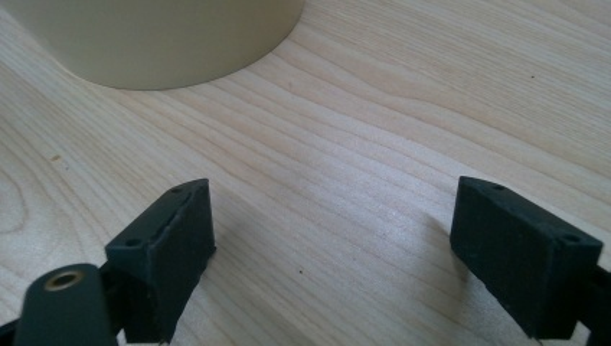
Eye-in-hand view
Input: So how far is point (157, 303) from point (177, 98)?
a: 0.053 m
b: 0.097 m
Output: b
Input: So how far is point (183, 290) from point (503, 297)?
a: 0.210 m
b: 0.071 m
c: 0.041 m
d: 0.122 m
Output: b
Input: So how far is point (258, 284) from point (306, 129)?
a: 0.061 m
b: 0.043 m
Output: a
